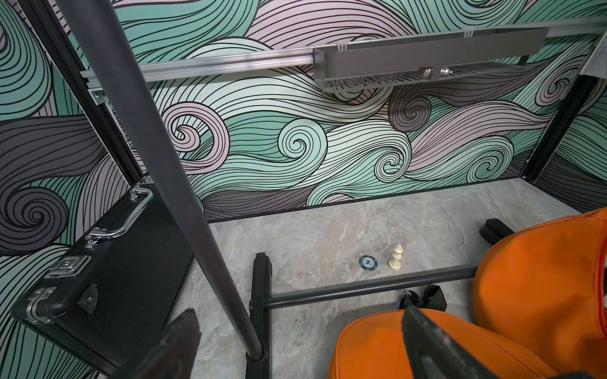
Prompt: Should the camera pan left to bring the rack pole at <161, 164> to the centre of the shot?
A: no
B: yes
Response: B

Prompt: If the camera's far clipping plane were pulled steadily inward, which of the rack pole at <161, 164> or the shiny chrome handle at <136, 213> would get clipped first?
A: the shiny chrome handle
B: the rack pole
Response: A

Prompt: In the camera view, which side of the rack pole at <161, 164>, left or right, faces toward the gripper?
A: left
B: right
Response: B

